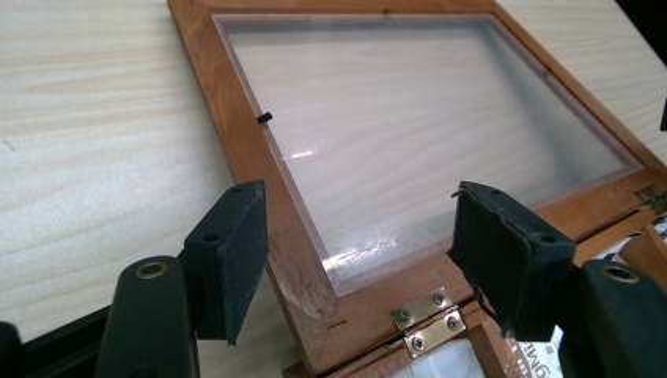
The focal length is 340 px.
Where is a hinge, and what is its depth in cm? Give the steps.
Location: (430, 322)
Edges: (418, 300), (440, 343)
Size in pixels = sqrt((440 - 418)^2 + (343 - 300)^2) = 48 px
True size: about 1.5 cm
Depth = focal length * true size / size in pixels = 340 * 1.5 / 48 = 10.6 cm
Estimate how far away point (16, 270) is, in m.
0.122
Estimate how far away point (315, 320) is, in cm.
10.6
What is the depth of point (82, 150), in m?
0.145
